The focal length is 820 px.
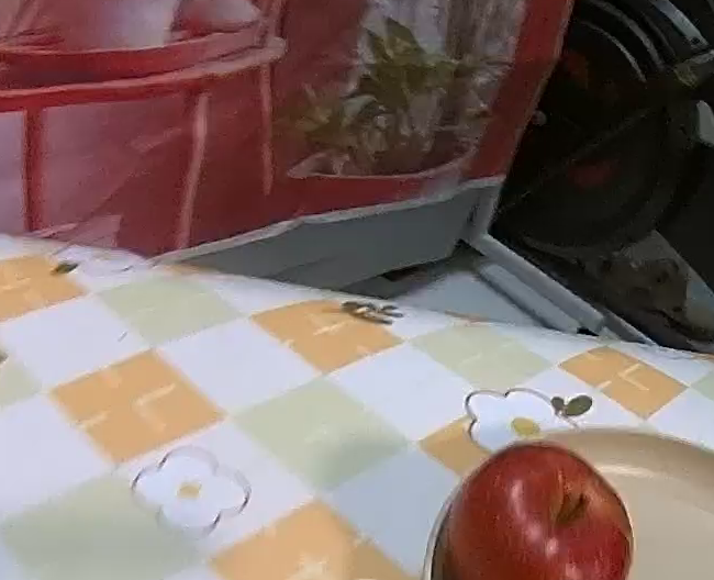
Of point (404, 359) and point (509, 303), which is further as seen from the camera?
point (509, 303)

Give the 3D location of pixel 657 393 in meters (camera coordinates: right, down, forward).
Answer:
(0.159, 0.053, 0.414)

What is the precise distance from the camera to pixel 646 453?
33.1 centimetres

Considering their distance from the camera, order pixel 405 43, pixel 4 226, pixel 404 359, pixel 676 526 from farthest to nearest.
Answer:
pixel 405 43, pixel 4 226, pixel 404 359, pixel 676 526

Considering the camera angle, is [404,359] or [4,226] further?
[4,226]

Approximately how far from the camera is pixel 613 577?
0.235m

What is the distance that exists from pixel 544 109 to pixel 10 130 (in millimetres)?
908

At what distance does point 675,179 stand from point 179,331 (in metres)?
1.044

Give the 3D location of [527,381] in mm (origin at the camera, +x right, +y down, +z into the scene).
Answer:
(85, 45, 402)

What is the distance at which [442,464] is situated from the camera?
0.338 m

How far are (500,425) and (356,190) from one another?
0.791 meters

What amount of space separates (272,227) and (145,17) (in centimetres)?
37.0

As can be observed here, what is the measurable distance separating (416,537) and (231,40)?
0.683m

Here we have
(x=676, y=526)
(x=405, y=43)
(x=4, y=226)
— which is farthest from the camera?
(x=405, y=43)

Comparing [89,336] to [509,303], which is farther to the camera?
[509,303]

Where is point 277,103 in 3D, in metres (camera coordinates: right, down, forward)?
(-0.096, -0.219, 0.950)

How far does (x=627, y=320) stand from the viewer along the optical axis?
137.6 centimetres

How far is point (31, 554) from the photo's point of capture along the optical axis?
0.261 m

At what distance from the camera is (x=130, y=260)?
0.437 m

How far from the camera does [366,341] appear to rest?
40.4cm

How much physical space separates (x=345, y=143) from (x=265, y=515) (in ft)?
2.672

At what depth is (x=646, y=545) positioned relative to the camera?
305mm

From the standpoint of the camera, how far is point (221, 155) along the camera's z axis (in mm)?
934
